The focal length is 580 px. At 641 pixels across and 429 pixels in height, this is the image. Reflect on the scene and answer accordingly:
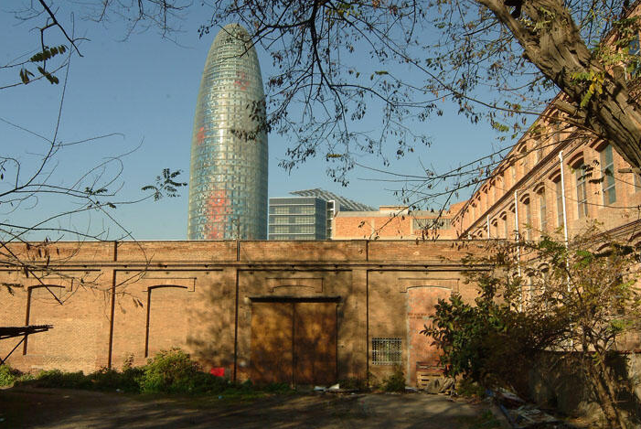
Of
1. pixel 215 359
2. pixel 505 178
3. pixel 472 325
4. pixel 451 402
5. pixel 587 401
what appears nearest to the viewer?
pixel 587 401

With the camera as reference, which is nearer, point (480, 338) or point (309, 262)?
point (480, 338)

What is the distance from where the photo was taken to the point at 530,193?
25.4 m

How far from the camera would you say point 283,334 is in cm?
2092

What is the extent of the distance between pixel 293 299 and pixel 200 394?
4610 millimetres

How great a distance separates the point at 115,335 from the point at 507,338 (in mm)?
15340

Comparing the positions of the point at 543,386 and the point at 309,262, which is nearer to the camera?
the point at 543,386

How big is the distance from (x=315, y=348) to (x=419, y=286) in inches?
170

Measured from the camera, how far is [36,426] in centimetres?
1295

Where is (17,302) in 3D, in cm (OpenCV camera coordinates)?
(-1159, 336, 2182)

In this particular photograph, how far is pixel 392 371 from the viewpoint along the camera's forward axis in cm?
2033

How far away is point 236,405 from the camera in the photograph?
54.7 feet

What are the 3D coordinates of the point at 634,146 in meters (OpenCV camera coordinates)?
(2.17, -0.47, 4.14)

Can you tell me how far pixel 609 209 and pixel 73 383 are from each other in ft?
61.6

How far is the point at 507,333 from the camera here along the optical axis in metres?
10.7

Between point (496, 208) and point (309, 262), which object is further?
point (496, 208)

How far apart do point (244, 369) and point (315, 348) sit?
2.66m

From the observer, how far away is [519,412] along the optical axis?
1263 cm

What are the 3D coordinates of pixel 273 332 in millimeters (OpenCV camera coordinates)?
(-1701, 4267, 20964)

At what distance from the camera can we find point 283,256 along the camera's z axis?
21389 mm

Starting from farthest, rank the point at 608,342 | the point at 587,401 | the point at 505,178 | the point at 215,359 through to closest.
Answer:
the point at 505,178 > the point at 215,359 > the point at 587,401 > the point at 608,342

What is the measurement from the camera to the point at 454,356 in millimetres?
14450

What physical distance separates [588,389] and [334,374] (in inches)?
397
